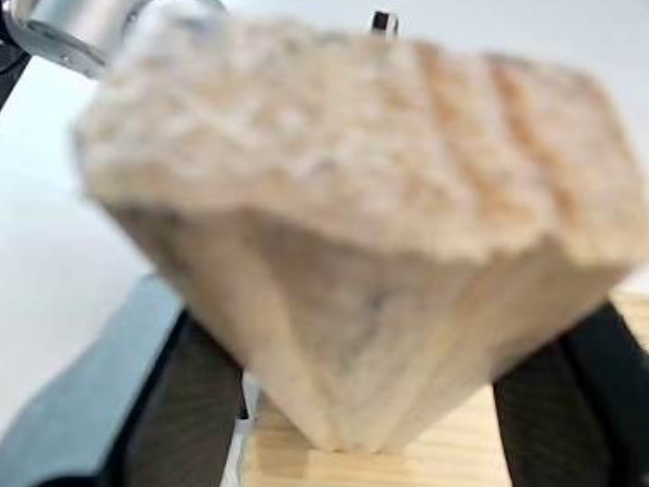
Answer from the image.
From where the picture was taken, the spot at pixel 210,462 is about seven centimetres away.
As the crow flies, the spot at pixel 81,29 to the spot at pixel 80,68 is three centimetres.
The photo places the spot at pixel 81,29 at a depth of twenty-six centimetres.
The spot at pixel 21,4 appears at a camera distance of twenty-six centimetres.
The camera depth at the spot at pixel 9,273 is thirty-one centimetres.
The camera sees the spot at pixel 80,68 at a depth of twenty-eight centimetres.
